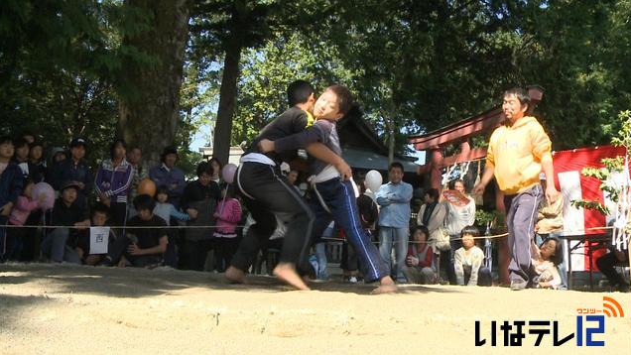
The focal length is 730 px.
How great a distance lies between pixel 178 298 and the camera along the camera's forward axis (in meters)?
4.81

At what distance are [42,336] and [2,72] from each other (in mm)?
8914

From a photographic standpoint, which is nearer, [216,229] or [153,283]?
[153,283]

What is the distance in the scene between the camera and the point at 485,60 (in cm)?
2027

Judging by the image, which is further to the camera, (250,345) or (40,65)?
(40,65)

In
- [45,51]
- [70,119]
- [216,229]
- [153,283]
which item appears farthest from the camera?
[70,119]

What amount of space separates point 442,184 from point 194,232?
758 centimetres

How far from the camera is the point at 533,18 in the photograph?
1594 cm

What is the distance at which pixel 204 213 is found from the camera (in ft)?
34.5

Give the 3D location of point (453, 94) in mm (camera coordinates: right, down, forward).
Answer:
(3864, -2313, 20479)

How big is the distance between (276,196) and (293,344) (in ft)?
7.11

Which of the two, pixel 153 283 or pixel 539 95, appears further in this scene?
pixel 539 95

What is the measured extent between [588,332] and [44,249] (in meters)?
7.17

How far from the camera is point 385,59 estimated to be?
19685mm

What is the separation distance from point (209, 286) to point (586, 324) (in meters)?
3.03

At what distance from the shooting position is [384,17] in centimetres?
1858

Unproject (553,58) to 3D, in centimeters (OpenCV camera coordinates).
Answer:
(608, -306, 1877)

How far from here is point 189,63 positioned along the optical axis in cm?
3082

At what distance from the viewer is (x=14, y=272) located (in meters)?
6.76

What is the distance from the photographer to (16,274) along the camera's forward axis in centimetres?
650

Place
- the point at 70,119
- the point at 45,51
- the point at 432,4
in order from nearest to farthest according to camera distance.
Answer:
1. the point at 45,51
2. the point at 432,4
3. the point at 70,119

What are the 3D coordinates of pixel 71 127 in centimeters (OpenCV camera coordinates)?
(-833, -171, 2511)

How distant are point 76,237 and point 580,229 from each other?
7.37 m
